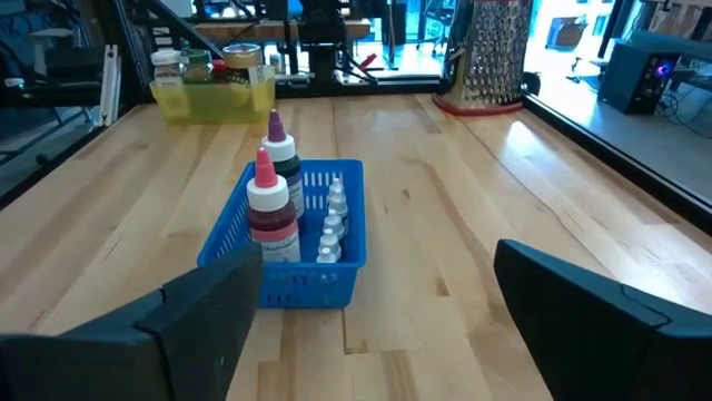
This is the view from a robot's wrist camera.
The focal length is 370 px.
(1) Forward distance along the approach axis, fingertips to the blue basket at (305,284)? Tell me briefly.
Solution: Looks like 119 mm.
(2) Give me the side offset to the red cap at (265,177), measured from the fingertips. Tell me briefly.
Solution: Something like 70 mm to the left.
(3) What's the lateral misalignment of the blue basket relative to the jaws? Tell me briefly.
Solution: 45 mm to the left, roughly.
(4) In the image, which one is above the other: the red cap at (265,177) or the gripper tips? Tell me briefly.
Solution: The red cap at (265,177) appears above the gripper tips in the image.
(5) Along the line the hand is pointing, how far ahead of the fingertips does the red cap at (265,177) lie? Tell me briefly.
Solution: About 135 mm along the axis.
